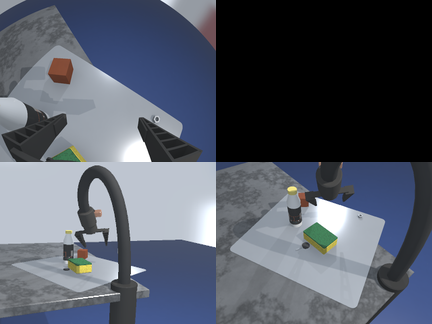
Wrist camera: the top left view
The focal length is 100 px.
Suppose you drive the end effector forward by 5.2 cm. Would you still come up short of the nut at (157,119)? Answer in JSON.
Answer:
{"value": true}
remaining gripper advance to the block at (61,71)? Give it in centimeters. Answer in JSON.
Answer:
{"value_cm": 7.8}
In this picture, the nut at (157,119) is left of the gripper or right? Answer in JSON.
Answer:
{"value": "right"}
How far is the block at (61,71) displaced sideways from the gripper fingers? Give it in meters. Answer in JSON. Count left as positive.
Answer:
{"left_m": 0.092}
